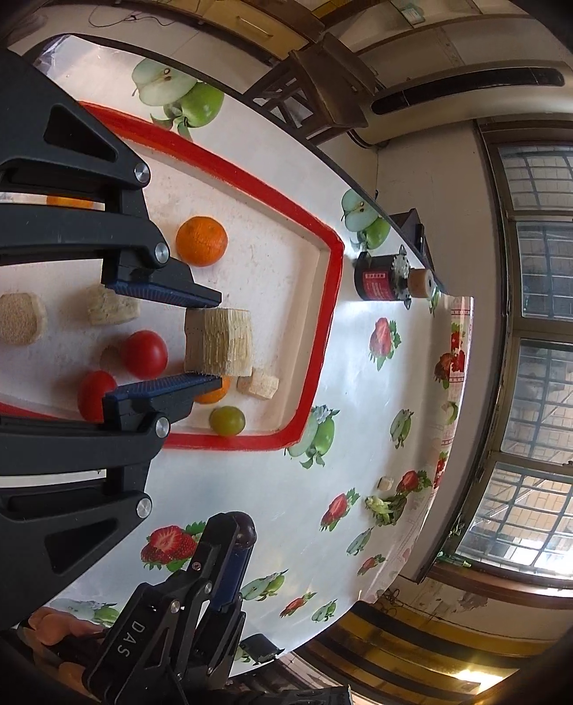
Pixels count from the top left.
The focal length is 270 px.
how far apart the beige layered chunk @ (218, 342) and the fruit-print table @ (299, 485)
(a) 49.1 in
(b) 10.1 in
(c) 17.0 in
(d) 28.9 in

(b) 10.1 in

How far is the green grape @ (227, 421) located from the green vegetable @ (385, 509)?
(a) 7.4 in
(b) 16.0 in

(b) 16.0 in

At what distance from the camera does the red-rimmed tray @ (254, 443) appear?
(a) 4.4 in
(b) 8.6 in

(b) 8.6 in

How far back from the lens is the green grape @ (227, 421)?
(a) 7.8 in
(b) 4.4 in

(a) 7.8 in

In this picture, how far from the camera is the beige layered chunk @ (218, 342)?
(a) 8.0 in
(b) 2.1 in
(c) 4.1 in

(c) 4.1 in

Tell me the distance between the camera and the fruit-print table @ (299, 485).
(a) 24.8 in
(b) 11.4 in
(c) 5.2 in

(b) 11.4 in

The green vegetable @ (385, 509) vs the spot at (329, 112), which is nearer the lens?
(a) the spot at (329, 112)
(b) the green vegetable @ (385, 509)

(b) the green vegetable @ (385, 509)

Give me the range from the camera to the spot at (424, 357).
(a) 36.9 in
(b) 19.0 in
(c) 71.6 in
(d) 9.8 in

(b) 19.0 in

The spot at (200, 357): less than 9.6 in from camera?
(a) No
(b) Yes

(b) Yes

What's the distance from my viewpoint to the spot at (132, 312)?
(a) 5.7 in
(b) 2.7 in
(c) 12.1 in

(a) 5.7 in

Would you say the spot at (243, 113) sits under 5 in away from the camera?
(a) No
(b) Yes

(a) No

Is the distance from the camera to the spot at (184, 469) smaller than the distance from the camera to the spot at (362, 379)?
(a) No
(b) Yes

(b) Yes

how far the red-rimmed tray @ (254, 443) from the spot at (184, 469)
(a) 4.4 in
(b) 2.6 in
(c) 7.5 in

(b) 2.6 in

